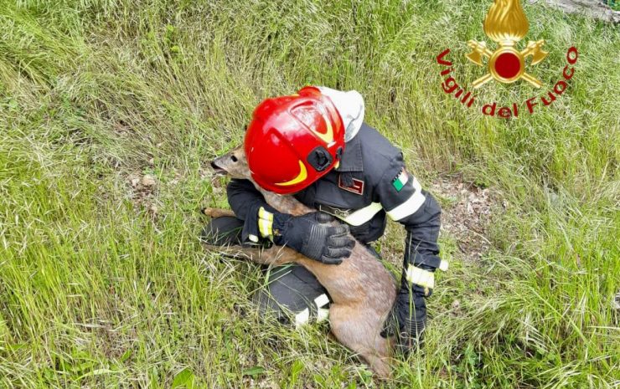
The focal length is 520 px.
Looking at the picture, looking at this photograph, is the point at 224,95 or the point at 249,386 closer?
the point at 249,386

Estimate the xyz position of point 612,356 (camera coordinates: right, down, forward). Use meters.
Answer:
(1.46, 0.78, 2.52)

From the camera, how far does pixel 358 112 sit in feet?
8.77

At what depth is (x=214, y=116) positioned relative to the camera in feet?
14.1

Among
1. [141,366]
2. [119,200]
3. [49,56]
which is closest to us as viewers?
[141,366]

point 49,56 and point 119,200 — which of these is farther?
point 49,56

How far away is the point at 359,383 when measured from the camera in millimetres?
2895

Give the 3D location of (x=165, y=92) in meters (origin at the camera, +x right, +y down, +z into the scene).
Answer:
(-1.19, -0.84, 4.32)

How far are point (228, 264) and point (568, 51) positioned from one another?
3829mm

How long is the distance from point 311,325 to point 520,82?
3.14 meters

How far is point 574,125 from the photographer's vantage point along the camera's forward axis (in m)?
4.38

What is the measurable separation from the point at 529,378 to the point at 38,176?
9.72ft

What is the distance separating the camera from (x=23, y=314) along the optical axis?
2.62m

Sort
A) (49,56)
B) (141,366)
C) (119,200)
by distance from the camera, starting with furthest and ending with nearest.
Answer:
(49,56) > (119,200) > (141,366)

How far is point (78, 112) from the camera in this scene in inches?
158

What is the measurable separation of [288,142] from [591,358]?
1.81 meters

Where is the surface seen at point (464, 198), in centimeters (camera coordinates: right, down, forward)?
(130, 4, 440)

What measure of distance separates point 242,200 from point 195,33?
203 cm

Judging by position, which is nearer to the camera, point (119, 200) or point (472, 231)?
point (119, 200)

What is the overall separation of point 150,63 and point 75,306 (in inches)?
93.0

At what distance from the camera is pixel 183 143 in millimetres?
4051

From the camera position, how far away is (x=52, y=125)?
384cm

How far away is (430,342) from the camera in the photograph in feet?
9.17
